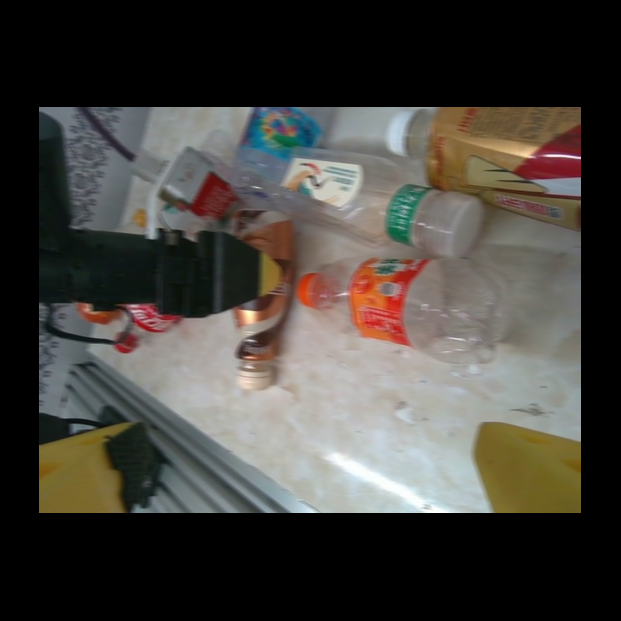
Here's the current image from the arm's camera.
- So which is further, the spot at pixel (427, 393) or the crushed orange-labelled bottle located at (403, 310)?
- The spot at pixel (427, 393)
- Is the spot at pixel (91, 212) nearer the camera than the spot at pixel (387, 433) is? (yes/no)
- No
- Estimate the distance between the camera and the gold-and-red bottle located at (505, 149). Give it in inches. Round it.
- 7 inches
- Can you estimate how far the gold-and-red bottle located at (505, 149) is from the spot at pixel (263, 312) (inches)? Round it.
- 8 inches
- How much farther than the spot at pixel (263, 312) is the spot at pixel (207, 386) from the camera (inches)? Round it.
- 4 inches
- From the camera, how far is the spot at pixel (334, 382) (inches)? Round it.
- 11 inches
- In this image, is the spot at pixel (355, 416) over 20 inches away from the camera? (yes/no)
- No
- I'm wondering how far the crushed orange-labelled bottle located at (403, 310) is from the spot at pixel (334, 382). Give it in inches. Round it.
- 4 inches
